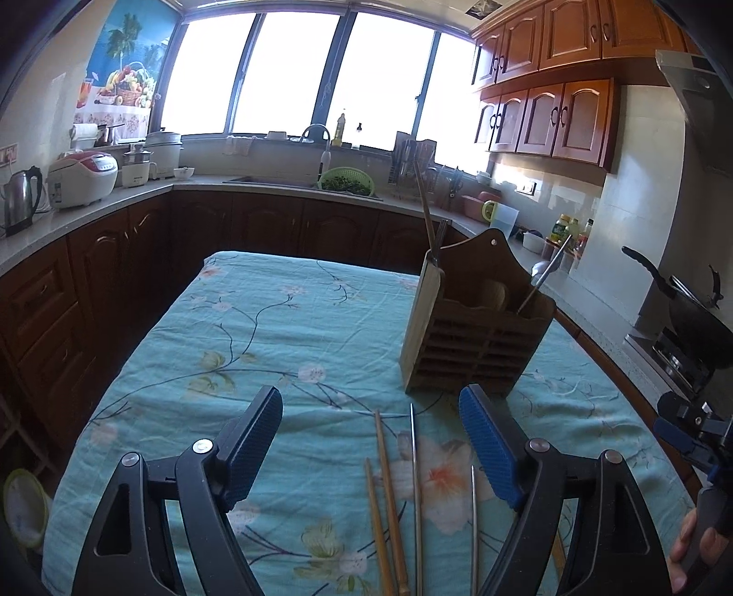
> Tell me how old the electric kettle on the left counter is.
The photo can't show how old the kettle is.
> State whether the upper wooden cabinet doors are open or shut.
Shut
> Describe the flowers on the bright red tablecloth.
The tablecloth is light blue-green rather than red, and its printed flowers are pale pink, white and peach on thin dark branches.
> Need depth of the green colander at column 346, row 179 from the camera.
1.462 m
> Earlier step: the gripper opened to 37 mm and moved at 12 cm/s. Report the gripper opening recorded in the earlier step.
The gripper opening was 37 mm.
